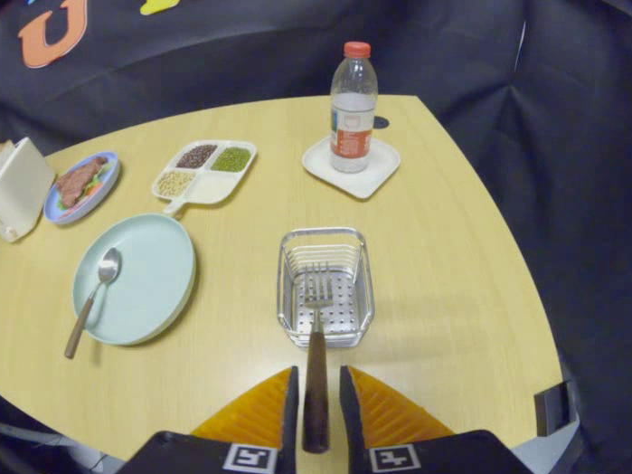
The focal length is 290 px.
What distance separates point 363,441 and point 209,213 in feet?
1.273

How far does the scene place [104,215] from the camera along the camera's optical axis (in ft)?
1.366

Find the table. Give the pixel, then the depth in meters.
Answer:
[447,311], 0.289 meters

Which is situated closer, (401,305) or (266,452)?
(266,452)

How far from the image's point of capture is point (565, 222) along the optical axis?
1.924 feet

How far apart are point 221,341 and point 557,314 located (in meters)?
0.953

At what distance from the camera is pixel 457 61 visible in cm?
59.5

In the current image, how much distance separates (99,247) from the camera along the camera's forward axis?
0.346 meters

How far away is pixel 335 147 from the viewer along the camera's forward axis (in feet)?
1.299

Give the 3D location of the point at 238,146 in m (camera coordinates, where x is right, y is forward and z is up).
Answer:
(-0.139, 0.484, 0.186)

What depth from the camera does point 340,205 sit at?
15.51 inches

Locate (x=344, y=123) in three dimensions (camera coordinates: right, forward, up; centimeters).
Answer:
(3.5, 34.9, 16.8)

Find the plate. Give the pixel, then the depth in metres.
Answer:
[148,275], 0.334 metres

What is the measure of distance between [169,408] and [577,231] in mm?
956

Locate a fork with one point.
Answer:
(316,365)

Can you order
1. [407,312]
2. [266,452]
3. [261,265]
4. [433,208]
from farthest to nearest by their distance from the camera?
[433,208] → [261,265] → [407,312] → [266,452]

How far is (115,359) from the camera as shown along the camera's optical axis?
26.7 centimetres

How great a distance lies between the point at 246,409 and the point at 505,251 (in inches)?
14.52

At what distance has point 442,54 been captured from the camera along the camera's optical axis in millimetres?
586

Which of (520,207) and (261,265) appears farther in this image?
(520,207)
